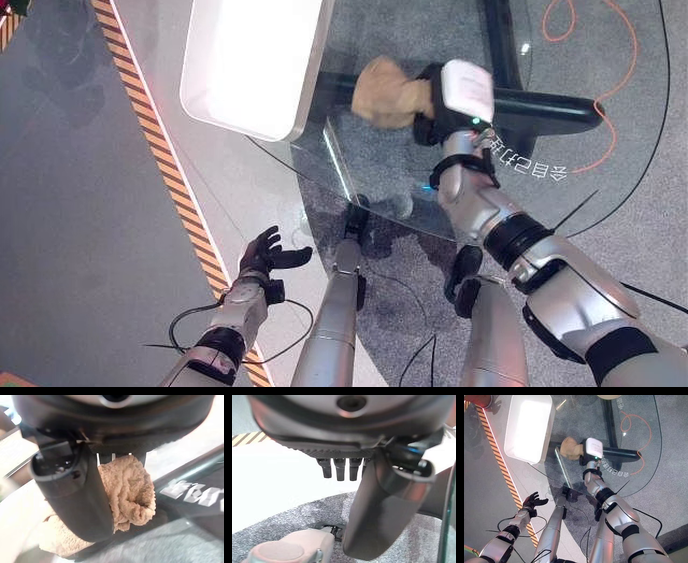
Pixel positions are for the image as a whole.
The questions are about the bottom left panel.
The distance between the lens and the point at <145, 554> is 10.7 centimetres.
The point at <149, 540> and the point at <91, 533> are 7.0 centimetres apart.
The distance between the camera and the point at <91, 533> comes out to 7.9 centimetres.
